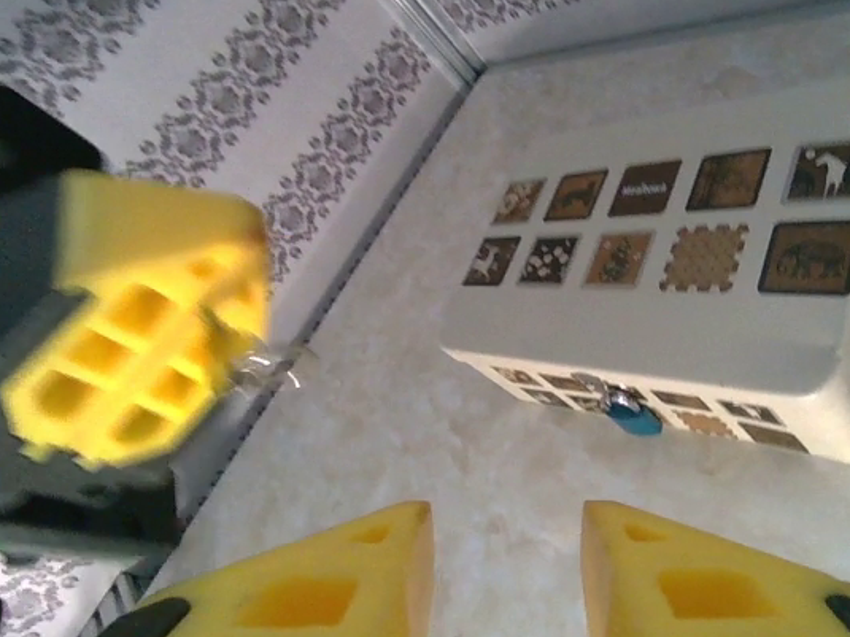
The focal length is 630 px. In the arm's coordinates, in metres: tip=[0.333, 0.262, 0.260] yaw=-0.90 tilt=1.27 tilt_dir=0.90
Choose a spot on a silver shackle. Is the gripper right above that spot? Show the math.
Silver shackle: pixel (625, 401)
Going straight down, the gripper lands: below the image
Gap right in the image ~ -0.065 m
Gap up in the image ~ 0.154 m
Image right, in the arm's axes = (cos(yaw), sin(yaw)) = (cos(-0.90), sin(-0.90)) = (0.622, -0.783)
Image up, in the arm's axes = (-sin(yaw), cos(yaw)) = (0.783, 0.622)
Move = gap right * image right + gap up * image up = -0.065 * (0.622, -0.783) + 0.154 * (0.783, 0.622) = (0.080, 0.147) m
Goal = tip + move = (0.333, 0.262) + (0.080, 0.147) = (0.413, 0.409) m
Length of the move = sqrt(0.080**2 + 0.147**2) = 0.167 m
Lined up (within 0.02 m)? 0.167 >= 0.02, so no
